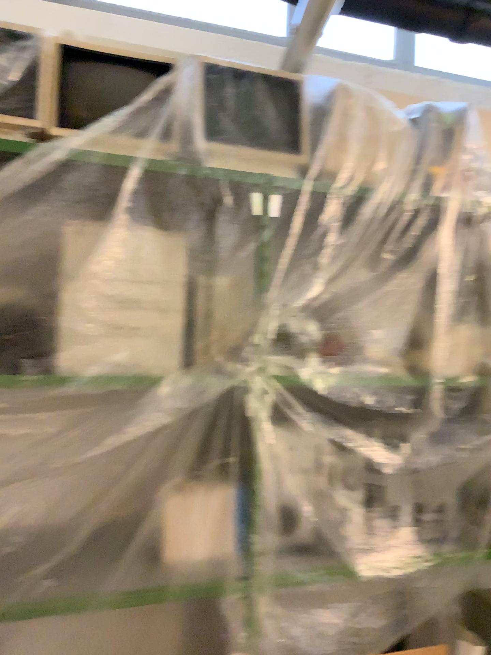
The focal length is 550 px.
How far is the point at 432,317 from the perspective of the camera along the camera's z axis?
2.00 metres

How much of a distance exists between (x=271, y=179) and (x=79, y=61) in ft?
2.42

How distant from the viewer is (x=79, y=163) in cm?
167

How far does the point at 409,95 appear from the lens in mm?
2506

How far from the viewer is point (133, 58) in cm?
188

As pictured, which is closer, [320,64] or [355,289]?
[355,289]

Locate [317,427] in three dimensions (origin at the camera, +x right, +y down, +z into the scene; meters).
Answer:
(0.24, 0.35, 1.81)

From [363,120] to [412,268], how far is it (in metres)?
0.60

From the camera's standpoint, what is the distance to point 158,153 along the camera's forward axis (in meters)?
1.76

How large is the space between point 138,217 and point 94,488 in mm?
840

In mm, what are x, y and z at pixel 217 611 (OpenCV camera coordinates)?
(-83, 892, 1672)

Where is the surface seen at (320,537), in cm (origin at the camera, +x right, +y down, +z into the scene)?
(27, 79, 199)

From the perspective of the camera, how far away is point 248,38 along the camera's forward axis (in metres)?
2.47

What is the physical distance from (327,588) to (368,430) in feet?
1.77

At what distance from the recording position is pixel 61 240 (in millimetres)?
1613

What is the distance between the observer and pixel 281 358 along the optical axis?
1.84 m

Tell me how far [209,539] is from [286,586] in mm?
304

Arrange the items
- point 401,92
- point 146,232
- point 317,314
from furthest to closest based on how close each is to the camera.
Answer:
1. point 401,92
2. point 317,314
3. point 146,232

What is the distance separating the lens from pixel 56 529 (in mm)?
1548

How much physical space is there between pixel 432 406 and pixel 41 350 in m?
1.27

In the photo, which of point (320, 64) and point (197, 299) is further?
point (320, 64)

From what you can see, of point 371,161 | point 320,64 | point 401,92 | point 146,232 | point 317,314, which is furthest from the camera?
point 320,64

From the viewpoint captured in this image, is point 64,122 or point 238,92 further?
point 238,92
